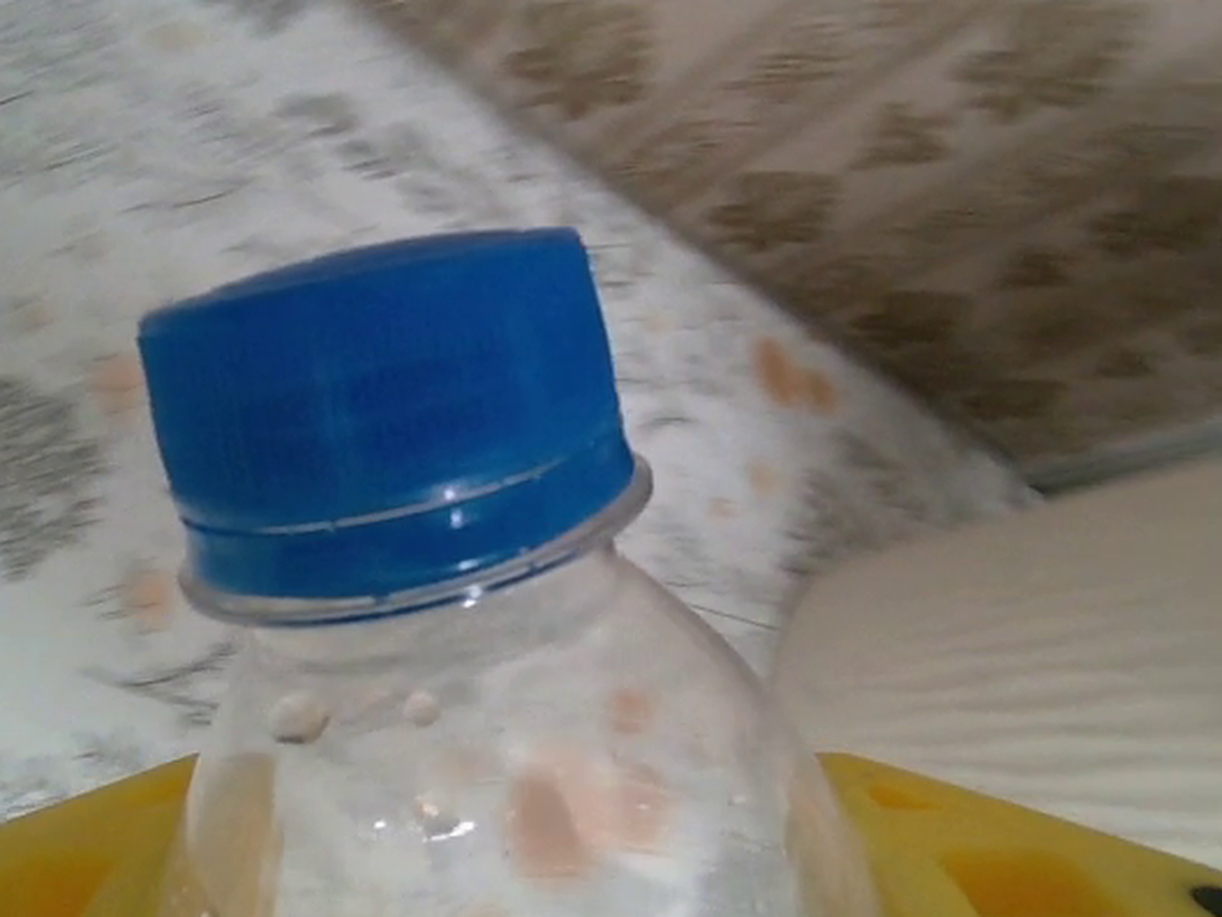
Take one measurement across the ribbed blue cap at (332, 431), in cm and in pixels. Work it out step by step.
True span ≈ 3.8 cm
Endpoints: (168, 471), (610, 364)
Span in pixels = √((610 - 168)² + (471 - 364)²) = 455 px
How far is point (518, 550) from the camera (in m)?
0.07
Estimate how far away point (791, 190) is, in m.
0.46
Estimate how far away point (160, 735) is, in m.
0.23
